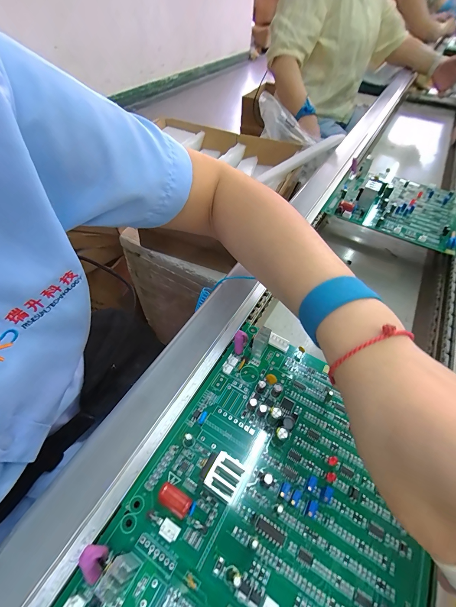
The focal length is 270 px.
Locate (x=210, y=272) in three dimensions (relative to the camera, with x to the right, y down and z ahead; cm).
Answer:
(-4.2, -7.3, 64.8)

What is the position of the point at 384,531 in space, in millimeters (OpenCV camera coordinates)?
(104, 152, 183)

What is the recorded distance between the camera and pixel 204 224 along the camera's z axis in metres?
0.269

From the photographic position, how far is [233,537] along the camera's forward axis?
0.179 meters

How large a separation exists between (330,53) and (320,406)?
117.8 cm

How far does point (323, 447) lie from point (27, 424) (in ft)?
0.743

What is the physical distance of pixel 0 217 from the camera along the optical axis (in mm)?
160

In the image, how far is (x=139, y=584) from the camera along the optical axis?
0.164 meters

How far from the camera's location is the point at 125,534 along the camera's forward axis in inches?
6.97

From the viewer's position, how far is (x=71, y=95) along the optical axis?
0.171 meters

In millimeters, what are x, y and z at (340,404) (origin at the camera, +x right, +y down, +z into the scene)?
(96, 86, 234)

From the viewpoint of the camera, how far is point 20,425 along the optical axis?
202 millimetres

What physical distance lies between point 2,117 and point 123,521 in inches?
9.72

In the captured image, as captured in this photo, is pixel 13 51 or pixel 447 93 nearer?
pixel 13 51

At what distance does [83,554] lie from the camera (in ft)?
0.501

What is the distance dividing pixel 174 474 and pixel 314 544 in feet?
0.339

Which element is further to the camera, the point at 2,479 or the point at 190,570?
the point at 2,479

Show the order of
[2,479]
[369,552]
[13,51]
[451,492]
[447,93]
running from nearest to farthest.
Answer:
1. [451,492]
2. [13,51]
3. [369,552]
4. [2,479]
5. [447,93]

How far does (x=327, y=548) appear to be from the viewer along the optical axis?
17.7 cm

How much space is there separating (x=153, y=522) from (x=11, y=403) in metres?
0.129

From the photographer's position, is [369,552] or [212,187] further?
[212,187]

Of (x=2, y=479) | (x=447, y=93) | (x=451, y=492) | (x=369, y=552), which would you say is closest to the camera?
(x=451, y=492)

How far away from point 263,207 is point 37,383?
0.741 feet
